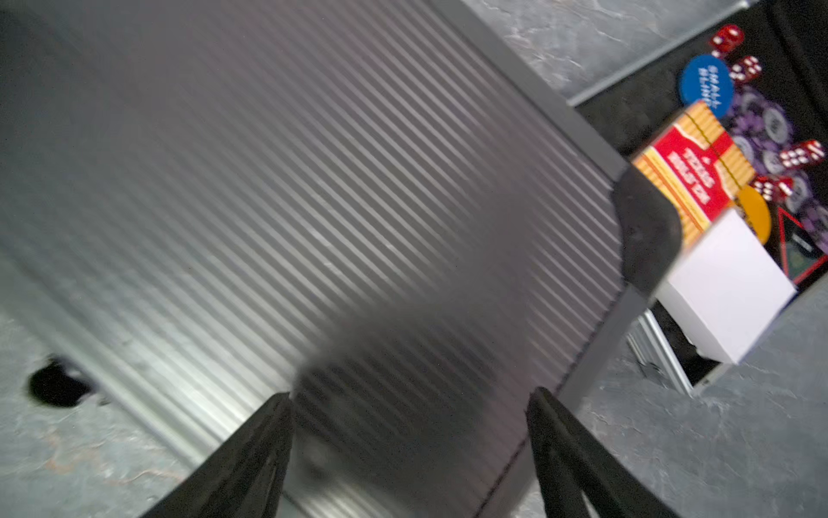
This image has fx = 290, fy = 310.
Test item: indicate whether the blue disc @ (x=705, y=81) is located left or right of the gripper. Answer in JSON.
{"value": "right"}

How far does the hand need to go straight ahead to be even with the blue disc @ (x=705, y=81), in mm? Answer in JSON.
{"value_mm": 202}

